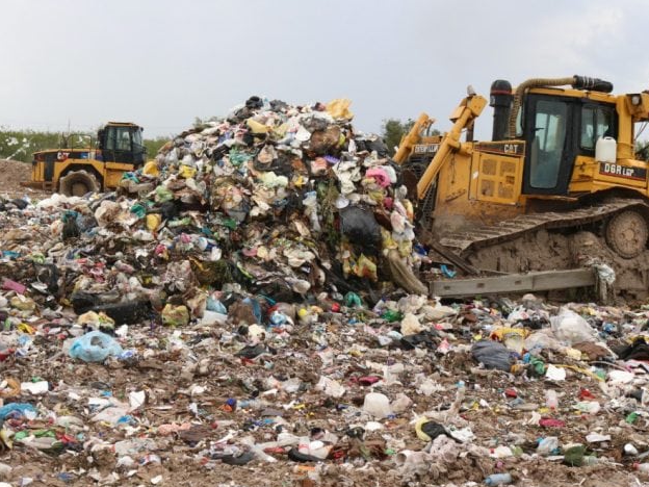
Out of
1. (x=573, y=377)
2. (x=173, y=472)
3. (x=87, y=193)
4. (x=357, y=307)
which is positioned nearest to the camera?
(x=173, y=472)

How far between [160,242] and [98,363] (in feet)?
6.52

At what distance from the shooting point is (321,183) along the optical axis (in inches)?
285

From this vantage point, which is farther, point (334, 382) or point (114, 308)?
point (114, 308)

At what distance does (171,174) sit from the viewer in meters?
7.76

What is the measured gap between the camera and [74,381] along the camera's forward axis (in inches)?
183

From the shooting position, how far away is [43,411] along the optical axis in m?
4.11

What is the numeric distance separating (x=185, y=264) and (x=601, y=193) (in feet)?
16.2

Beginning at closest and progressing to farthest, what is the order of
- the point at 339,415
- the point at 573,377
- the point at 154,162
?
1. the point at 339,415
2. the point at 573,377
3. the point at 154,162

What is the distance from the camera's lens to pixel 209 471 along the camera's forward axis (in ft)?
11.6

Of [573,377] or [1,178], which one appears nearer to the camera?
[573,377]

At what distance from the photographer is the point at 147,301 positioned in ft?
20.5

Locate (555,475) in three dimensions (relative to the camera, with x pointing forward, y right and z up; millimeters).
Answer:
(3669, 1062, -1062)

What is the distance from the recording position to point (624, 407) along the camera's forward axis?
189 inches

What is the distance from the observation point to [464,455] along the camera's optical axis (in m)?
3.76

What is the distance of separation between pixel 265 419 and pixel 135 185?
432cm

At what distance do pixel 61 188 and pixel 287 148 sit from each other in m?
11.2

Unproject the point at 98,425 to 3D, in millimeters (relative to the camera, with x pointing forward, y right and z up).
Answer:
(4021, -1152, -924)

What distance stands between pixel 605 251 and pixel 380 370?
442 cm

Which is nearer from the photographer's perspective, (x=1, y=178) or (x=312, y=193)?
(x=312, y=193)

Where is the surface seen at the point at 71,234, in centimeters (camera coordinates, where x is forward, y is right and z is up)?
(774, -249, 9)

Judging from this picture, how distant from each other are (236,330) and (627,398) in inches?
108

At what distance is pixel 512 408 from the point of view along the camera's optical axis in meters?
4.76
